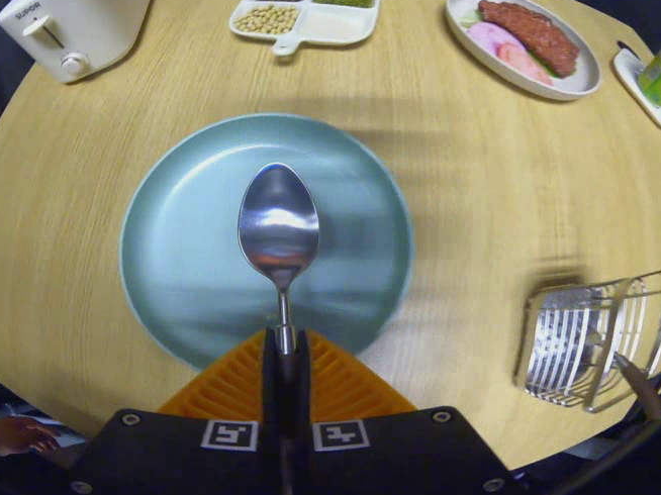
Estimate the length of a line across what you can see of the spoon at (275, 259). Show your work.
Real size ~ 3.2 cm
Opposite edges: (248, 259), (313, 259)
Size in pixels = 313 - 248 = 65 px
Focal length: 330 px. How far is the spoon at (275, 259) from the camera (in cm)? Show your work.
Distance = focal length * real size / size in pixels = 330 * 3.2 / 65 = 16.2 cm
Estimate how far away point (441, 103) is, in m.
0.273
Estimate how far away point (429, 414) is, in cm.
6.4
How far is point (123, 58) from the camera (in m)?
0.363
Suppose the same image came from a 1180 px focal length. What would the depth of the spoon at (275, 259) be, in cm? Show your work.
Distance = focal length * real size / size in pixels = 1180 * 3.2 / 65 = 58.1 cm
